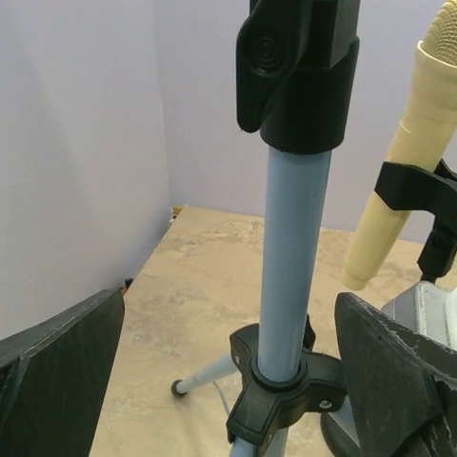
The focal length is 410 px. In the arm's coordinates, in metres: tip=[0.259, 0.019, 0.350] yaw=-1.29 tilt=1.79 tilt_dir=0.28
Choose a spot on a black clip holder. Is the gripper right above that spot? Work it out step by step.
Black clip holder: at (443, 195)
Going straight down, the gripper lands at: (231, 394)
Gap right in the picture ≈ 0.135 m
Gap up in the picture ≈ 0.125 m
Picture right, in the arm's axes = (cos(yaw), sin(yaw)) = (cos(-1.29), sin(-1.29)) = (0.277, -0.961)
Picture up, in the arm's axes = (-sin(yaw), cos(yaw)) = (0.961, 0.277)
Move = gap right * picture right + gap up * picture up = 0.135 * (0.277, -0.961) + 0.125 * (0.961, 0.277) = (0.158, -0.095) m
Goal = tip + move = (0.259, 0.019) + (0.158, -0.095) = (0.417, -0.076) m
Length of the move = sqrt(0.158^2 + (-0.095)^2) = 0.184 m
Lined up (within 0.02 m)? 0.184 >= 0.02, so no
